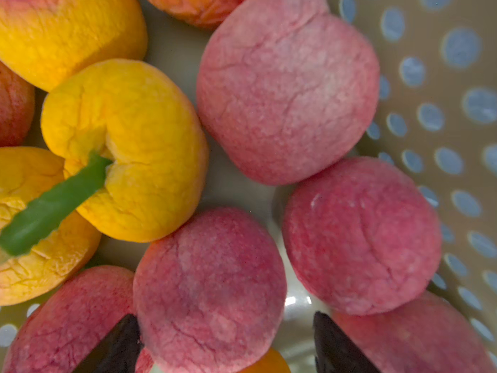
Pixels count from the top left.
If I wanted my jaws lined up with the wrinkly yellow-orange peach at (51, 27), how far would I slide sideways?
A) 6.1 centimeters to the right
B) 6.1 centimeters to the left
B)
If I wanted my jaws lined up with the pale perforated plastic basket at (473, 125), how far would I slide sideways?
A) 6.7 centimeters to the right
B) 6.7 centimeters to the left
A)
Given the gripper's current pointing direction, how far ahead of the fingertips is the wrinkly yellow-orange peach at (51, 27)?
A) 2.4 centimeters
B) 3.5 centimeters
B)
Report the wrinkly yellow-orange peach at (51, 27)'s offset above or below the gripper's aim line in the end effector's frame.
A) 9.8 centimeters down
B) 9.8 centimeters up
B)
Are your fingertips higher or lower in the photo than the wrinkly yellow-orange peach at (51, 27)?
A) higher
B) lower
B)
